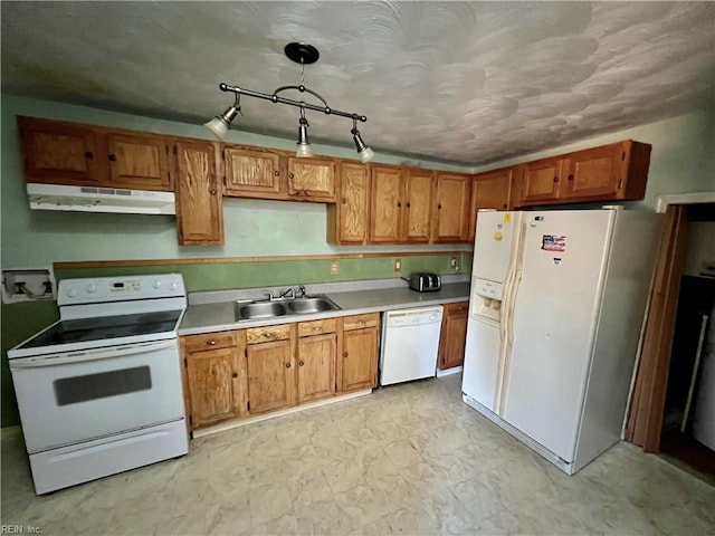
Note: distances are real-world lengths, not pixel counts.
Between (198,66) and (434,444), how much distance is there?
2.87 m

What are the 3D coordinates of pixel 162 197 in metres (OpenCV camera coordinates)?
(-1.39, -0.50, 2.05)

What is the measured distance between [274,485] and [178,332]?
118 centimetres

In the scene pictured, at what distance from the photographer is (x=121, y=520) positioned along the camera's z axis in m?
1.60

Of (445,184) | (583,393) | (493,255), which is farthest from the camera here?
(445,184)

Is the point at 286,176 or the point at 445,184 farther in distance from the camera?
the point at 445,184

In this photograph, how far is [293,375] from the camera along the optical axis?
2.43 meters

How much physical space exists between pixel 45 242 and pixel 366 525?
285 centimetres

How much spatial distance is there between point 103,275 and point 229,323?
3.54 feet

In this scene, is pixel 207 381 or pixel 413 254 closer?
pixel 207 381

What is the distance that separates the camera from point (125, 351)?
177cm

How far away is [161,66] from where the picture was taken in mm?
1498

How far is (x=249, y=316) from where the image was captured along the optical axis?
259 cm

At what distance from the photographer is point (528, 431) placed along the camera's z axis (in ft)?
7.18

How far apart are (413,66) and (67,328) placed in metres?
2.67

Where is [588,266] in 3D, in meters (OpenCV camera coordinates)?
(1.45, -0.01, 1.82)

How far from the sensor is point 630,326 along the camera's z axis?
206cm

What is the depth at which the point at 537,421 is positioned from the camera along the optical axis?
213 cm

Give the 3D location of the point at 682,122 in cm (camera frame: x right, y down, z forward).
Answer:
(220, -99, 195)

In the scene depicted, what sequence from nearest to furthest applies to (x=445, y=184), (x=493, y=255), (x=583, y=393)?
1. (x=583, y=393)
2. (x=493, y=255)
3. (x=445, y=184)

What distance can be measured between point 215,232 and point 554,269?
2.53m

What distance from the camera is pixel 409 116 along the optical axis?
2.08m
